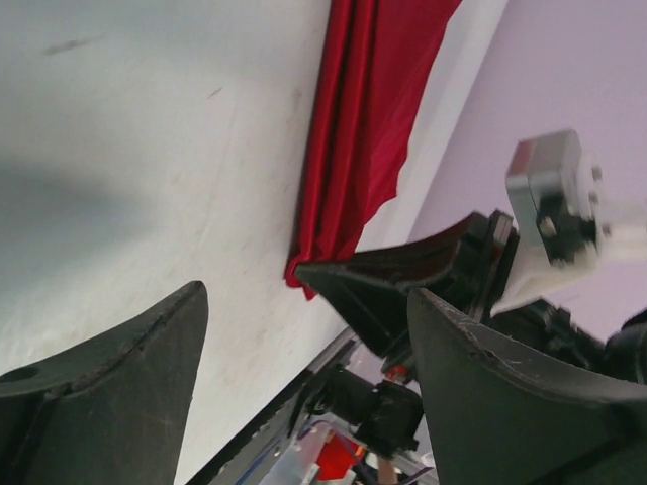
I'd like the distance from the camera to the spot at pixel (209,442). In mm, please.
Maybe 307 mm.
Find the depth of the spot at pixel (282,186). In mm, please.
About 238 mm.
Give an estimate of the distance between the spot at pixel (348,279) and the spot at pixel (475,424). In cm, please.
approx 17.8 cm
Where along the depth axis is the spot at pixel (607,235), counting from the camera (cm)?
Depth: 16.1 cm.
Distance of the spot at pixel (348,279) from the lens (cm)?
26.6 cm or so.
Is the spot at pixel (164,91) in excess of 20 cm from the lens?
No.
